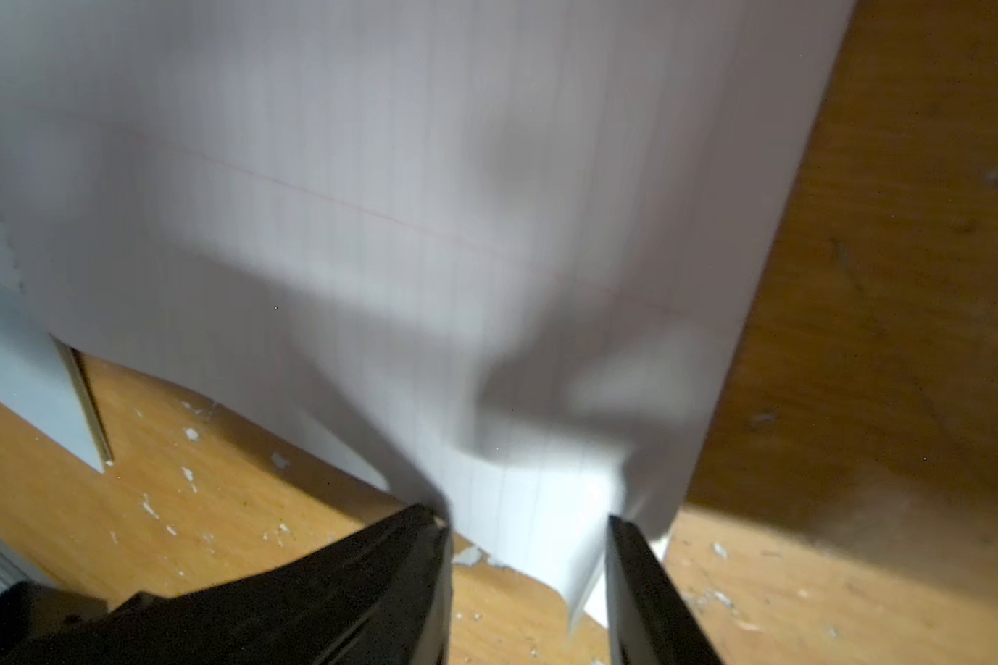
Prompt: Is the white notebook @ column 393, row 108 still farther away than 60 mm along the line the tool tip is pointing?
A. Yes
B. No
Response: B.

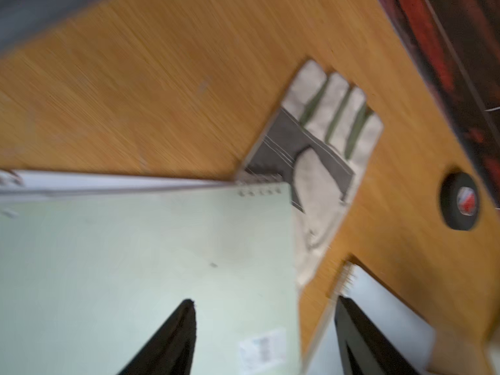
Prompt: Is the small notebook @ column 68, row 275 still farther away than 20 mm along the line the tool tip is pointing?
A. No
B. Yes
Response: B.

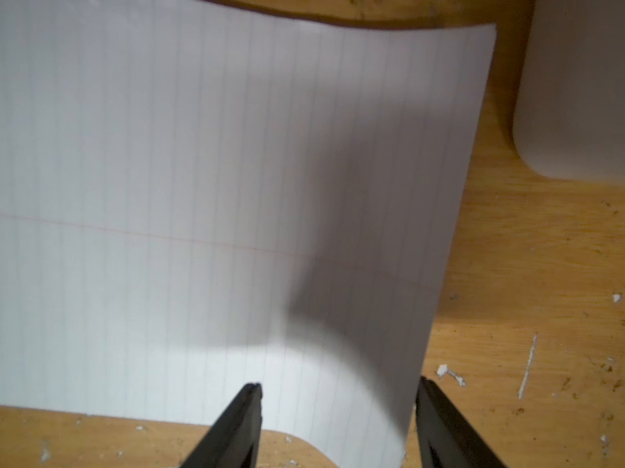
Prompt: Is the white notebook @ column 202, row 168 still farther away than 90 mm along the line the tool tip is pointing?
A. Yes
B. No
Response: B.

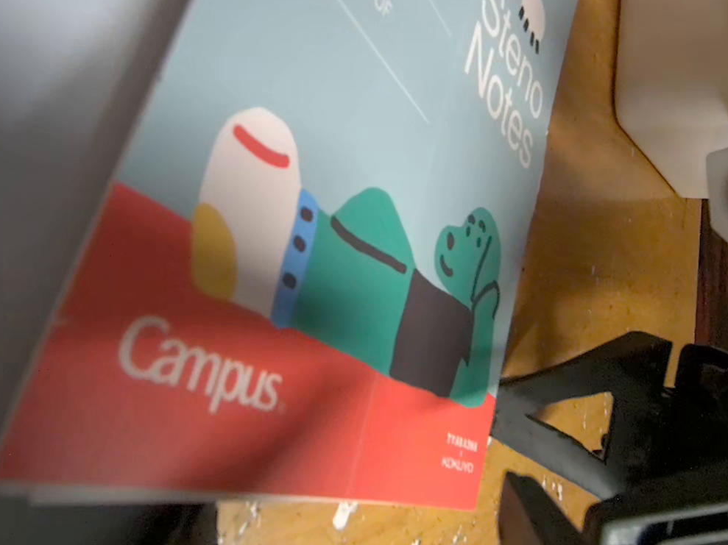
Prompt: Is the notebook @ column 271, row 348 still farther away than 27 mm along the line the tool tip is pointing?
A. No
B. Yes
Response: A.

